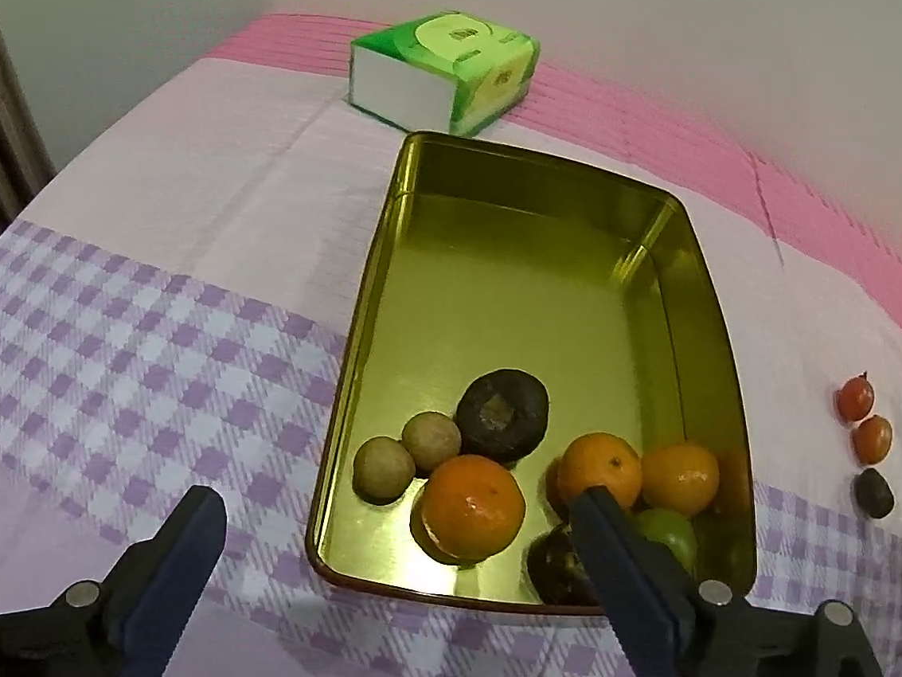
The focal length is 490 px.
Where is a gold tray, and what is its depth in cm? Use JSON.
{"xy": [563, 271], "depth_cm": 27.6}
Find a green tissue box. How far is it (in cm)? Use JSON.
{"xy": [448, 73], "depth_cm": 28.4}
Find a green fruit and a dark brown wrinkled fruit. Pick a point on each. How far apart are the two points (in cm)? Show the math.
Green fruit: pixel (661, 526), depth ≈ 17.0 cm
Dark brown wrinkled fruit: pixel (501, 415), depth ≈ 19.8 cm
Difference in the image plane ≈ 7.8 cm
Depth difference = 19.8 − 17.0 = 2.8 cm
Straight-line distance = √(difference in the image plane² + depth difference²) = √(7.8² + 2.8²) = 8.3 cm
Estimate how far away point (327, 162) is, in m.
0.31
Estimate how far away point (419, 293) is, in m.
0.26
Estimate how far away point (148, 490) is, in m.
0.19
